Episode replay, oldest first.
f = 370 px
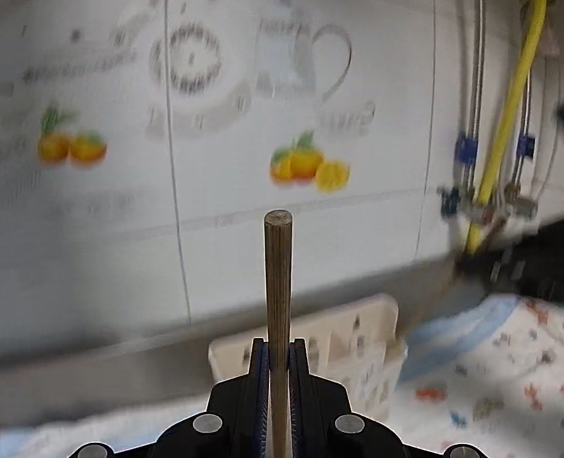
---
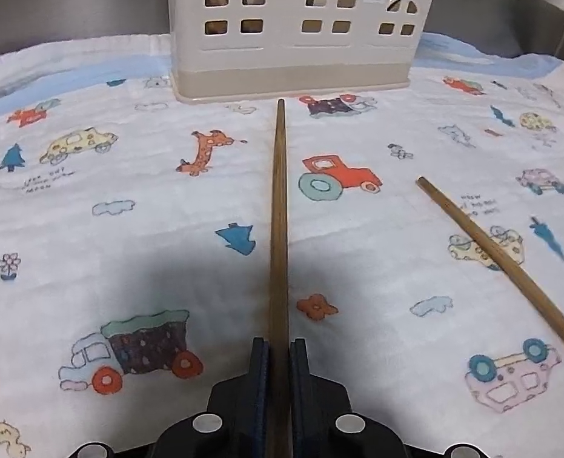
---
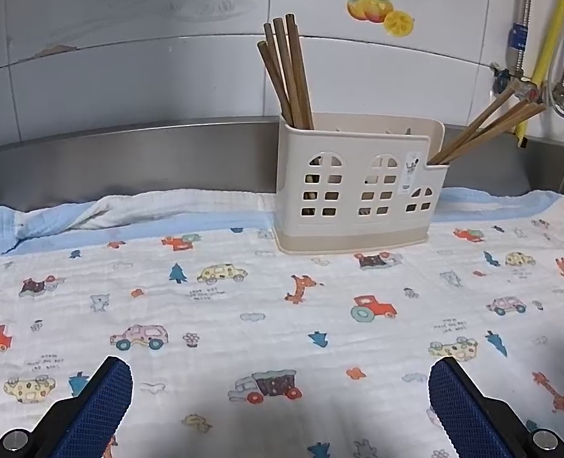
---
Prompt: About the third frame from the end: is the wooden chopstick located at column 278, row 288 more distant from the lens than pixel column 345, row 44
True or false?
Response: false

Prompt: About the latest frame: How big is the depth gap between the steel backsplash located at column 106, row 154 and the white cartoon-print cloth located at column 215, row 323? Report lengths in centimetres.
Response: Something like 10.1 centimeters.

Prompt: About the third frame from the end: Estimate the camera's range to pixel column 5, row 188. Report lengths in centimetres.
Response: 27.3 centimeters.

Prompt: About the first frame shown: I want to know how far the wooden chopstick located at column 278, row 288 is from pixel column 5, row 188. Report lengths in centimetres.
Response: Best guess: 30.9 centimeters.

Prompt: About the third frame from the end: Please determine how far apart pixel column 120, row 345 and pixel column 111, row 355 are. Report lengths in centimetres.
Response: Around 1.5 centimeters, point to point.

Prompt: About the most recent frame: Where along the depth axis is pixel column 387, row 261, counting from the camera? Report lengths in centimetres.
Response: About 40.9 centimeters.

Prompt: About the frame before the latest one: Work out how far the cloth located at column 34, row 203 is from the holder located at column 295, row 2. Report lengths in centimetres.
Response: roughly 19.0 centimeters

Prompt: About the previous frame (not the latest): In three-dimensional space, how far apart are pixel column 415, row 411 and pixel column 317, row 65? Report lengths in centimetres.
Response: They're about 22.1 centimeters apart.

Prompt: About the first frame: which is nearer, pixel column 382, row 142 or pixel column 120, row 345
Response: Pixel column 120, row 345, it seems.

